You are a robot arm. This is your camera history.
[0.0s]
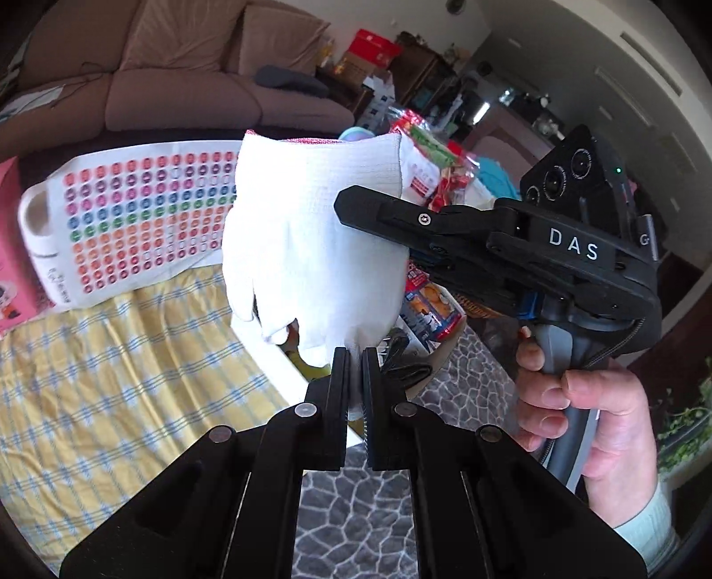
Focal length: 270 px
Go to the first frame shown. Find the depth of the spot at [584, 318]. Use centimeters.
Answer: 9.0 centimetres
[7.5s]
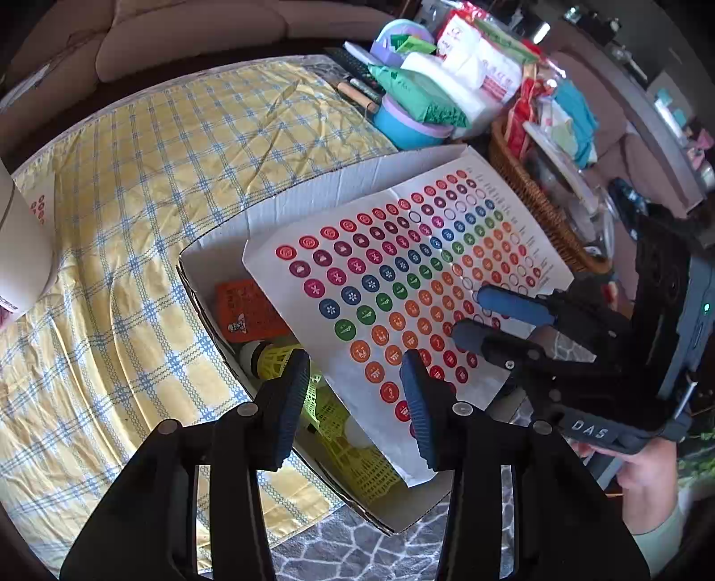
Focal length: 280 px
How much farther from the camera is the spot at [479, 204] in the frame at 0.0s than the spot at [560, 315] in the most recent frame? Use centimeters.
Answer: 106.3 centimetres
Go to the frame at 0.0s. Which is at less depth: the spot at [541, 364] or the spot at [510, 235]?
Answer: the spot at [510, 235]
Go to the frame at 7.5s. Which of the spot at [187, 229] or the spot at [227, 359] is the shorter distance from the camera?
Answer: the spot at [227, 359]
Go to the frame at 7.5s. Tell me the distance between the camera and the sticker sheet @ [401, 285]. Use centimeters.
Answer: 16.5 centimetres
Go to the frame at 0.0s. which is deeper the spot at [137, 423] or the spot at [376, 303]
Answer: the spot at [137, 423]
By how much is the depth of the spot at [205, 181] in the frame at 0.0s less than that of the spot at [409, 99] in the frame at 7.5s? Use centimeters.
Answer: 4.6 centimetres
